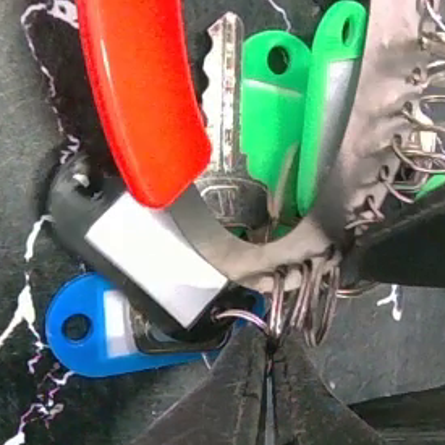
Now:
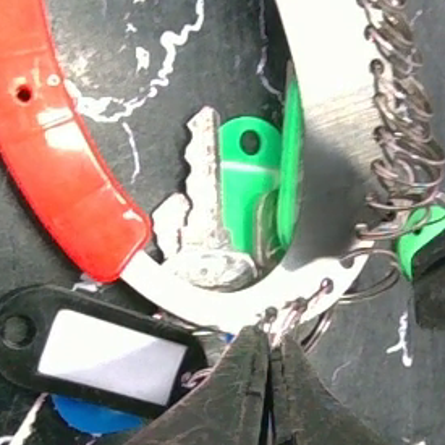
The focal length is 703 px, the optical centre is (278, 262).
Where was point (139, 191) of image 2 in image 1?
hidden
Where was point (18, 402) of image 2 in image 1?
out of view
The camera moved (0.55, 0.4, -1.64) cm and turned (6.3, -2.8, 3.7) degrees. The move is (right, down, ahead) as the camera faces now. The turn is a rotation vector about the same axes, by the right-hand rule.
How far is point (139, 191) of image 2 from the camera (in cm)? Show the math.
Same point in image 1: hidden, so can't triangulate
Depth ≈ 15.9 cm
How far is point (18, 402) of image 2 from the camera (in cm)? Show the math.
Same point in image 1: out of view, so can't triangulate
Depth ≈ 15.0 cm
